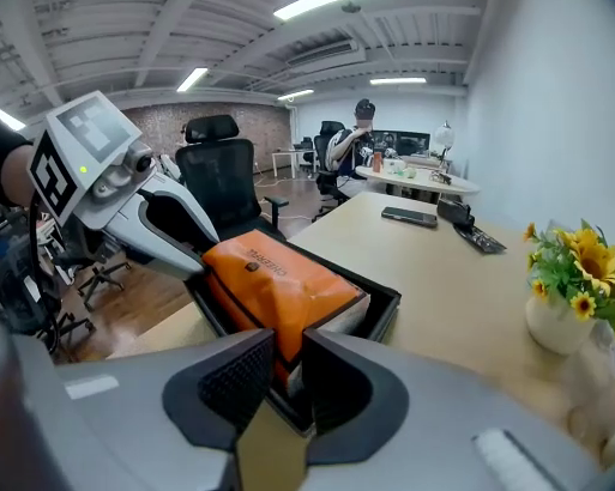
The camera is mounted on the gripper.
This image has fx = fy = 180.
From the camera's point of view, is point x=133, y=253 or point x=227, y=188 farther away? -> point x=227, y=188
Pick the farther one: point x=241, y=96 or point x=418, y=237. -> point x=241, y=96
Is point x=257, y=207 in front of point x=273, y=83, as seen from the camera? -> yep
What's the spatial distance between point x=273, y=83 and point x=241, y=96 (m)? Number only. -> 0.98
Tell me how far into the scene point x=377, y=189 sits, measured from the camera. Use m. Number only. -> 1.60
